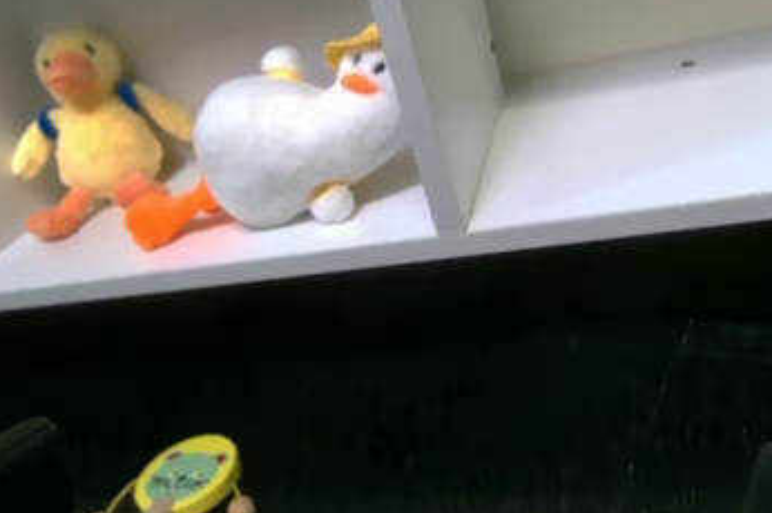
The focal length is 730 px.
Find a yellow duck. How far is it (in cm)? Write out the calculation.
Location: (112, 150)
Opposite edges: (86, 219), (122, 53)
Apparent size = √((122 - 86)² + (219 - 53)²) = 170 px
Actual size ≈ 9.4 cm
Distance from the camera = focal length · actual size / apparent size = 730 · 9.4 / 170 = 40.4 cm
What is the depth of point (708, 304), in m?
0.325
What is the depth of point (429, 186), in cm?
28.3
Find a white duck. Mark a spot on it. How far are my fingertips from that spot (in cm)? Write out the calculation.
Where the fingertips would meet: at (425, 434), depth ≈ 9.8 cm
White duck: at (295, 139), depth ≈ 30.8 cm
Forward = object depth - fingertip depth = 30.8 - 9.8 = 21.0 cm
Right of the fingertips ≈ -5.4 cm
Down from the fingertips ≈ -6.2 cm
Straight-line distance = √(forward² + right² + down²) = √(21.0² + (-5.4)² + (-6.2)²) = 22.6 cm
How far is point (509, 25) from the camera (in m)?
0.388
